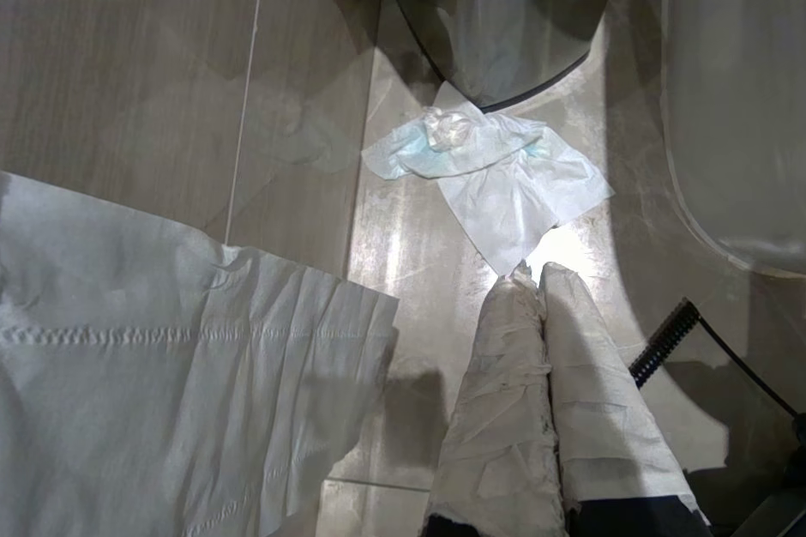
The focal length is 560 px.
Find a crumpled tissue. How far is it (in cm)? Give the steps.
Position in the image: (491, 171)
Opposite edges: (419, 116), (556, 226)
Apparent span = √((556 − 419)² + (226 − 116)²) = 176 px
Actual span ≈ 19.7 cm
Depth = focal length × actual span ÷ apparent span = 560 × 19.7 ÷ 176 = 62.7 cm
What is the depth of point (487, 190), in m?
0.629
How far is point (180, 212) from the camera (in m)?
0.308
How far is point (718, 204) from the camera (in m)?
0.585
